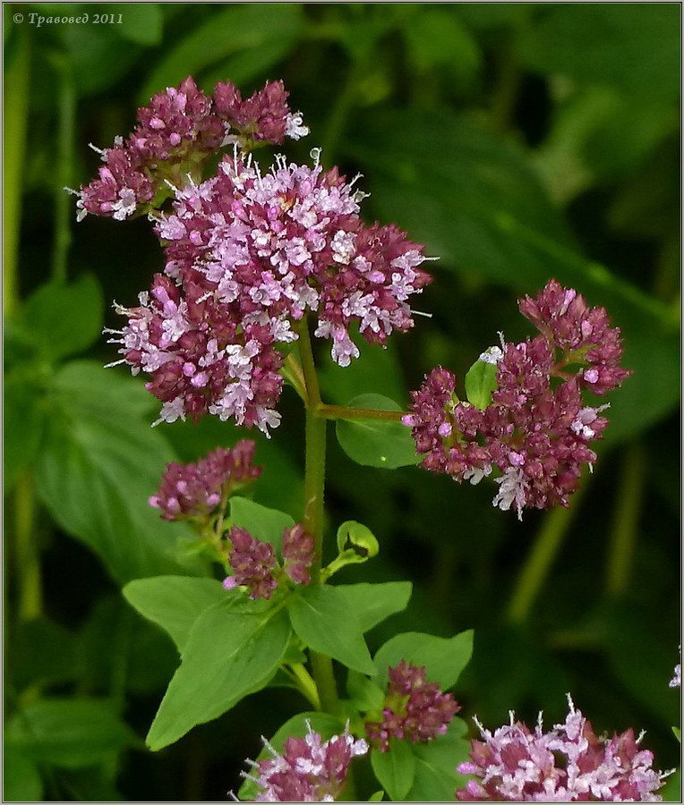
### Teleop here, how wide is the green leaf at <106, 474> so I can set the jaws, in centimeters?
2.4

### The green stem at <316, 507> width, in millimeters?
2

